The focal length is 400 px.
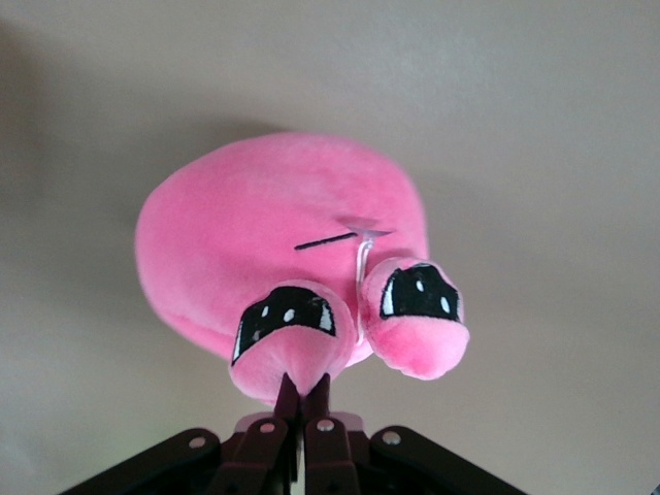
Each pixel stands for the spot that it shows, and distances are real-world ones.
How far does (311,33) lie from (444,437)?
550 millimetres

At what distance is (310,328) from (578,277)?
43.7 centimetres

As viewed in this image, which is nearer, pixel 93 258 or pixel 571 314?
pixel 93 258

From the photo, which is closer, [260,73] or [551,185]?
[260,73]

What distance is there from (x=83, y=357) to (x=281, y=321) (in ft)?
1.55

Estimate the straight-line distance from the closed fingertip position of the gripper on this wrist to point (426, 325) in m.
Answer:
0.06

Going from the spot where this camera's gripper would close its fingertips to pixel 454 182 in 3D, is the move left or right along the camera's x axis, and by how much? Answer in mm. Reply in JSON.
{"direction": "right", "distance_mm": 142}

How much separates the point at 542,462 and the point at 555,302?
0.28 m

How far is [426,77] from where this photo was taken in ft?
1.27

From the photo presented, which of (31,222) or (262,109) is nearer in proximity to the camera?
(262,109)

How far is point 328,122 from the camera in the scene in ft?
1.32

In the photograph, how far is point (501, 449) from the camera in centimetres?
58.6

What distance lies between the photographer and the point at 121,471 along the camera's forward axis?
0.10 meters

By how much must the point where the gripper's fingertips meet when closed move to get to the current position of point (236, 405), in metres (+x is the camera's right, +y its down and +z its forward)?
(-0.121, 0.157, 0.385)

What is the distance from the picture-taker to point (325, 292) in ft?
0.59

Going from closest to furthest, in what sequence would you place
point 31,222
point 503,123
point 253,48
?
point 253,48 → point 503,123 → point 31,222

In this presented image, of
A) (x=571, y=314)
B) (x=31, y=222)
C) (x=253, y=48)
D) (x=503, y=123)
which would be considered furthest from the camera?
(x=571, y=314)

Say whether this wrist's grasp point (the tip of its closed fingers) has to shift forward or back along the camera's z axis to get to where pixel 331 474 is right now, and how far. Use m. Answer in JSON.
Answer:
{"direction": "back", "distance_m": 0.074}

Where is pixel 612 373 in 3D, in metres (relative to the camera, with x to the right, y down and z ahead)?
(0.377, 0.168, 0.533)

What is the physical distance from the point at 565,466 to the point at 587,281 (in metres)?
0.32

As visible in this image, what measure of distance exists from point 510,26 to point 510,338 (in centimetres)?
35.8

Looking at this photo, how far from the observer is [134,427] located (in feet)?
1.84

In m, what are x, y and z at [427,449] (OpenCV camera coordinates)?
(0.025, 0.052, 0.104)

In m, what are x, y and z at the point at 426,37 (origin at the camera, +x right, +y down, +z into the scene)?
(0.089, -0.200, 0.375)

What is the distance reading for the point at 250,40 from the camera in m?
0.37

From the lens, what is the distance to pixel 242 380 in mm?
160

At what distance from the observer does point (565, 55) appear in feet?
1.25
